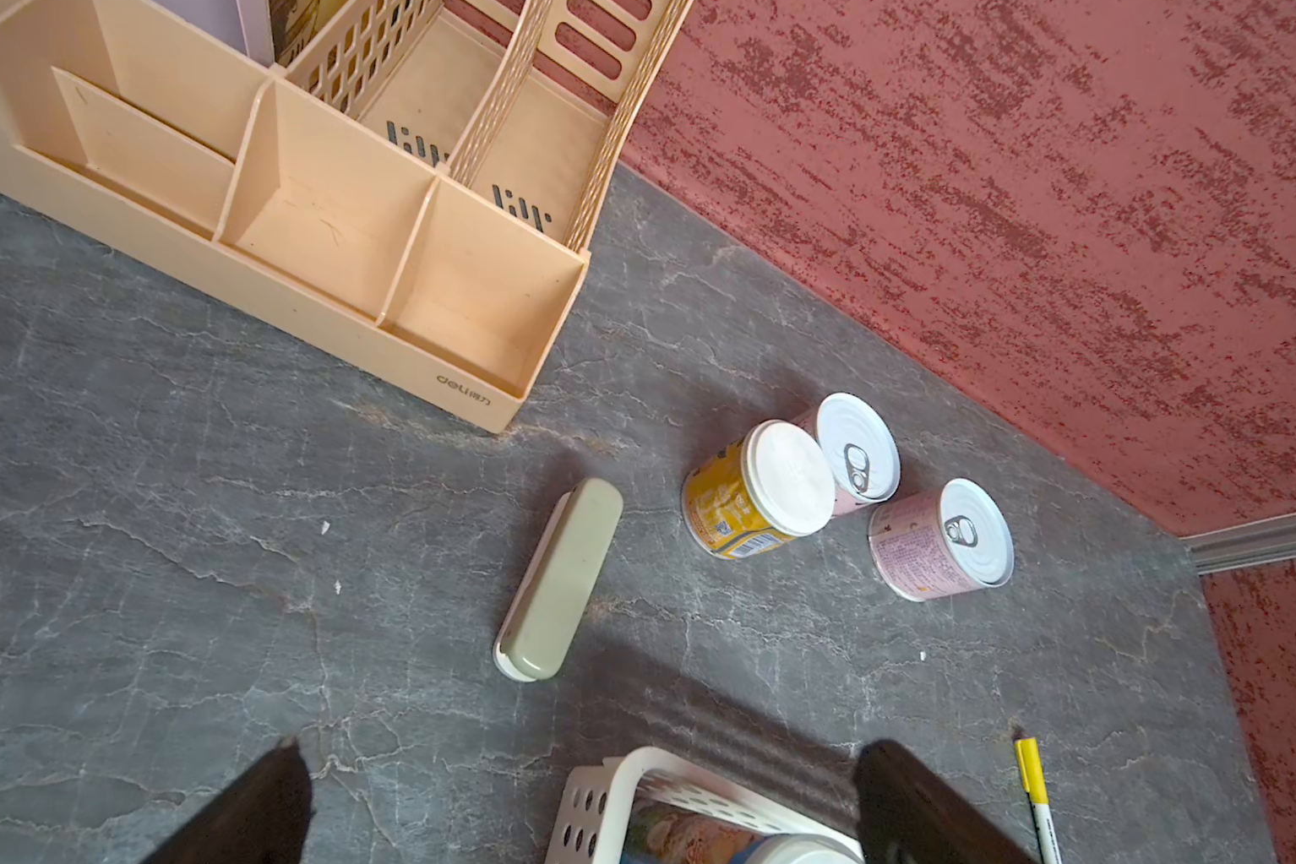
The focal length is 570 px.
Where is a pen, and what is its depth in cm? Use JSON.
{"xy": [1030, 764], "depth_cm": 42.6}
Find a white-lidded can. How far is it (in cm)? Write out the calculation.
Position in the image: (939, 535)
Edges: (877, 565), (1005, 523)
Span in pixels = √((1005 − 877)² + (565 − 523)²) = 135 px
Physical span ≈ 9.7 cm
Depth = focal length × physical span / span in pixels = 570 × 9.7 / 135 = 41.0 cm
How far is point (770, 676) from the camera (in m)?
0.37
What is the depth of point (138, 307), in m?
0.29
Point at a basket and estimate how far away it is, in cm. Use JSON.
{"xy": [371, 191], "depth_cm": 29.2}
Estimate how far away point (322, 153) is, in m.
0.28
